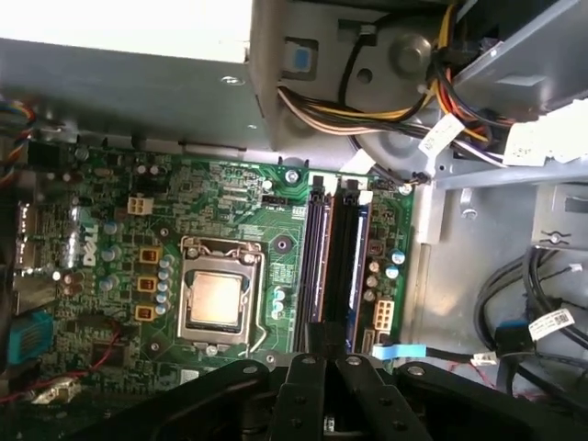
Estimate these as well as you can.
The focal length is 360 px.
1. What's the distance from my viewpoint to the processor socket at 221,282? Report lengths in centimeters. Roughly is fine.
23 centimeters.
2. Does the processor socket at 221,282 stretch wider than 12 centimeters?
No.
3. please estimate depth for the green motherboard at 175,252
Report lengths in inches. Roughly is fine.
9 inches.
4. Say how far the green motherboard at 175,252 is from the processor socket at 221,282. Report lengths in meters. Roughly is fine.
0.04 meters.
